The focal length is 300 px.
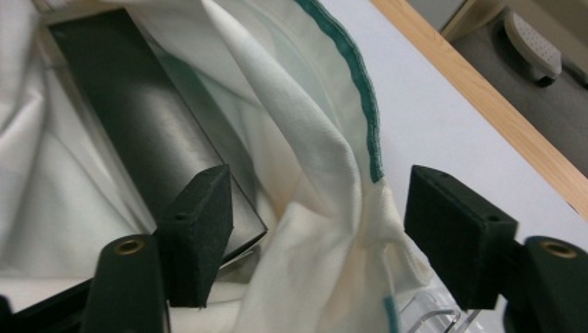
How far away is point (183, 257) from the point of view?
0.068 m

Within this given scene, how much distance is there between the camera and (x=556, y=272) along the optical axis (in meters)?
0.057

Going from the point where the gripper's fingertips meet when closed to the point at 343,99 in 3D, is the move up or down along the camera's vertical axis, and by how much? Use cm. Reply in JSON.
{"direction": "up", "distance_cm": 4.2}

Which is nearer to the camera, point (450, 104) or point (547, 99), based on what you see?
point (450, 104)

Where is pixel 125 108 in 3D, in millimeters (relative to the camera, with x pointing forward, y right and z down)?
(176, -99, -34)

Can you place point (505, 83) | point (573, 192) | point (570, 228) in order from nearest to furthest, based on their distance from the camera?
1. point (570, 228)
2. point (573, 192)
3. point (505, 83)

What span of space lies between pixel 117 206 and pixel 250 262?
95 millimetres

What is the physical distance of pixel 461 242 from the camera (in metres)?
0.075

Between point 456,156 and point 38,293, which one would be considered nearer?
point 38,293

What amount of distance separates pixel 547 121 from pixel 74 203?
5.773 ft

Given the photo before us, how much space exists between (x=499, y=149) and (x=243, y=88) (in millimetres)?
280

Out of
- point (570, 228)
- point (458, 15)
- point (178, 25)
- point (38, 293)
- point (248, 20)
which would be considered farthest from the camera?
point (458, 15)

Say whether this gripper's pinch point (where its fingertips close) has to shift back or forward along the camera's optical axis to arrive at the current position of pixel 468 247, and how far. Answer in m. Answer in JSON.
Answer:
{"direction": "back", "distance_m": 0.040}

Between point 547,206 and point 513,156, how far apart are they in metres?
0.058

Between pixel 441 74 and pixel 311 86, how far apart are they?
0.845 ft

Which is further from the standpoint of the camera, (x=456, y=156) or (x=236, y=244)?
(x=456, y=156)

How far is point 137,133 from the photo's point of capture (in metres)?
0.172

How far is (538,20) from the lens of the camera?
105.6cm

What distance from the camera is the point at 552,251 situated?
2.47 inches

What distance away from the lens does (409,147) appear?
29.2cm

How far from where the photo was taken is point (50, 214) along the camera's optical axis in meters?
0.182

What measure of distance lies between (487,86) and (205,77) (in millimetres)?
366

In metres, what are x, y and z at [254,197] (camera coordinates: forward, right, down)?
(0.225, -0.029, 0.024)

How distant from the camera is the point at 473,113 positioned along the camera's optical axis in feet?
1.109

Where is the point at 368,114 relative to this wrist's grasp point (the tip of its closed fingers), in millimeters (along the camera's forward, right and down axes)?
(25, 25, -30)

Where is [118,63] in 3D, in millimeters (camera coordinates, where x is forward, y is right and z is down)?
(188, -110, -65)

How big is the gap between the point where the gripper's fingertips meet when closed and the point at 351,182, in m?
0.030
